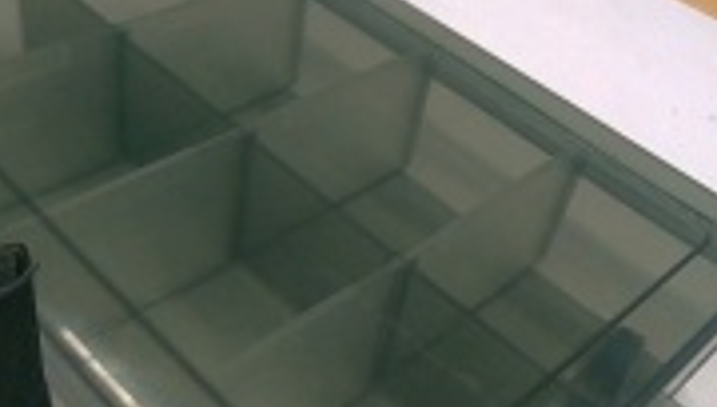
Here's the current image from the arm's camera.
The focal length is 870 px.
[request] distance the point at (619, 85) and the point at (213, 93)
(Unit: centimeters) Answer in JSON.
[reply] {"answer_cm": 14.8}
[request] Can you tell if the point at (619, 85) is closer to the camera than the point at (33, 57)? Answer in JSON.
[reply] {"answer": false}
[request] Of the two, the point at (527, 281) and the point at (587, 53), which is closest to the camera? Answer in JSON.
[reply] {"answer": "point at (527, 281)"}
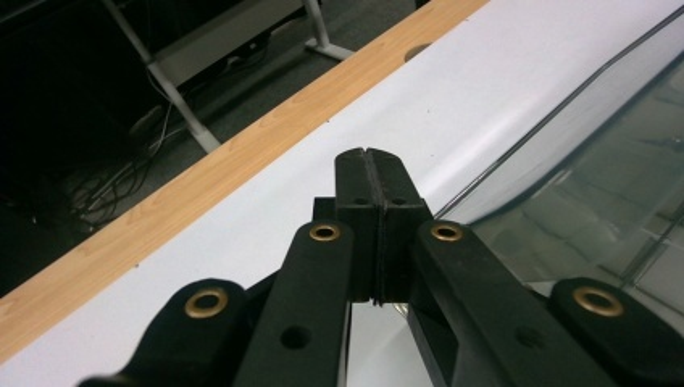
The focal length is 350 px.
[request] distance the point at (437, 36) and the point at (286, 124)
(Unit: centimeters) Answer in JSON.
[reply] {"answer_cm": 20.9}
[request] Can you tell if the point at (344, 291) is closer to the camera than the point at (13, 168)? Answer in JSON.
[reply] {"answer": true}
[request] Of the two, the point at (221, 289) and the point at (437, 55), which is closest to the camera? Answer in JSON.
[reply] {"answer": "point at (221, 289)"}
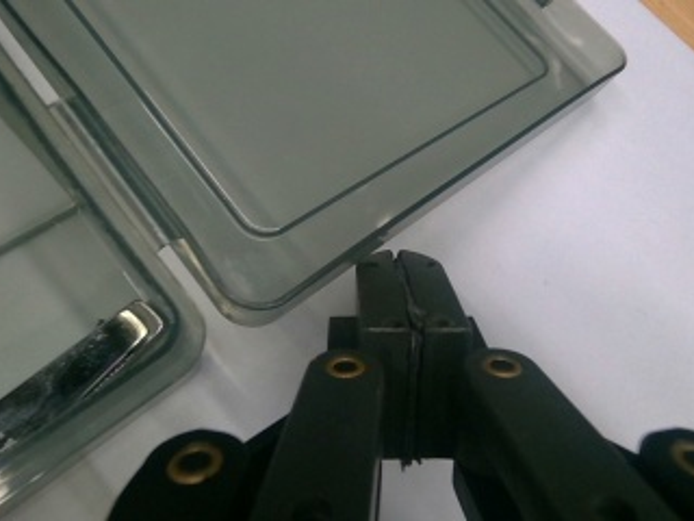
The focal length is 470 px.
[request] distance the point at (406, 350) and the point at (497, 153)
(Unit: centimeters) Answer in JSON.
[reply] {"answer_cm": 7.9}
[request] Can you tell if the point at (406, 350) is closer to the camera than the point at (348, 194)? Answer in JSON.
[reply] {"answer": true}
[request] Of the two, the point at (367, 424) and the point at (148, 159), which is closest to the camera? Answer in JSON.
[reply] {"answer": "point at (367, 424)"}
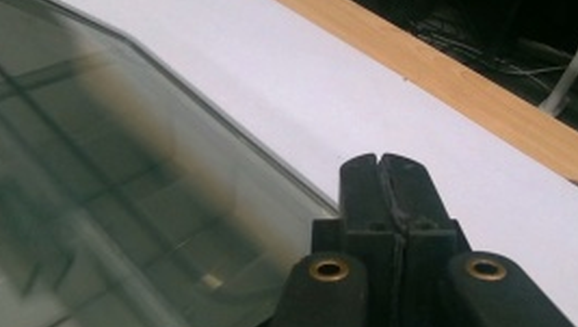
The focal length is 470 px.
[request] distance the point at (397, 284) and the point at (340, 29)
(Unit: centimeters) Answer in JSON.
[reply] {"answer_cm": 38.4}
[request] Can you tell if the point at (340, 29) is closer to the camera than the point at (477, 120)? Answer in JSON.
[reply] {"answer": false}
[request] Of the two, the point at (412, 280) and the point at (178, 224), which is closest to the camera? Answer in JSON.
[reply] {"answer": "point at (412, 280)"}
